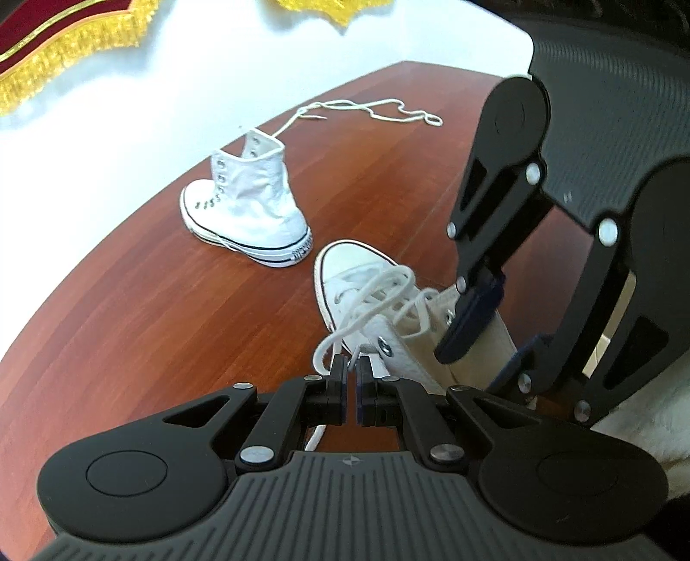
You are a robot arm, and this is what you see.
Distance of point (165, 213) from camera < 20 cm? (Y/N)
N
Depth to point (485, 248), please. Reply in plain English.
About 12.7 cm from the camera.
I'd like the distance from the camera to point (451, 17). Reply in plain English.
About 81.2 cm.
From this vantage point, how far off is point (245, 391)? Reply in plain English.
It's roughly 9.3 cm from the lens.
